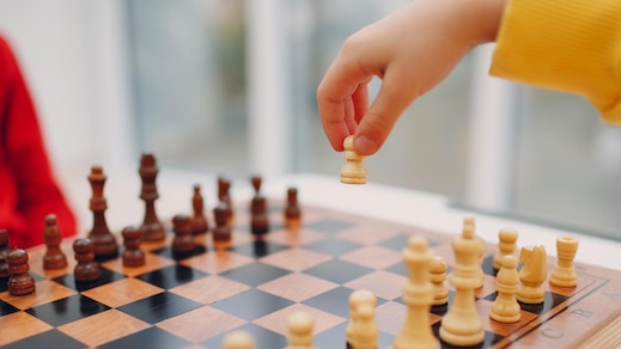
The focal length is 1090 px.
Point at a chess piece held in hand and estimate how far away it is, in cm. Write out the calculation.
Position in the image: (352, 165)
Endpoints: (348, 135), (355, 184)
Apparent span = √((355 - 348)² + (184 - 135)²) = 49 px
True span ≈ 3.5 cm
Distance = focal length × true span / apparent span = 1090 × 3.5 / 49 = 77.9 cm
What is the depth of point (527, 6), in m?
0.63
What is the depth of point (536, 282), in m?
0.74
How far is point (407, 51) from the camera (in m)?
0.67
